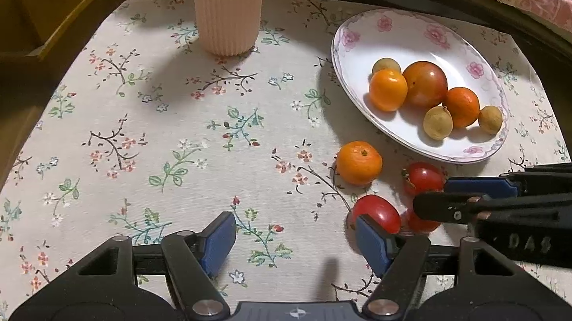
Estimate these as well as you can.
Prompt: how wide is the small orange @ column 358, row 161, more than 6.9 cm? (Y/N)
Response: N

Prompt: What's the depth to the white floral plate (centimetres)? Just the number.
Response: 29.1

Prompt: For the log: distance between the small orange @ column 358, row 161 and the small yellow fruit @ column 438, row 122 (centimetres)? Just the number.
Response: 8.1

Prompt: Camera-to-small orange @ column 358, row 161 range (centimetres)? Just the number.
Response: 20.1

